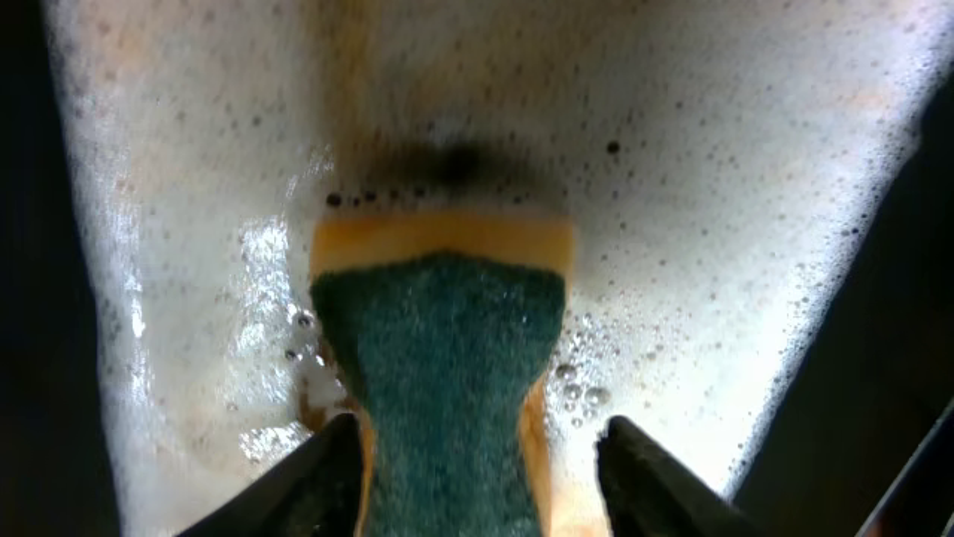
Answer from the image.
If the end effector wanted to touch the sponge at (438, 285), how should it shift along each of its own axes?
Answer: left by 0.006 metres; up by 0.031 metres; forward by 0.007 metres
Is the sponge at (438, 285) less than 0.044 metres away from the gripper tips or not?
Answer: yes
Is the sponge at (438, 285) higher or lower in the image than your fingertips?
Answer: higher
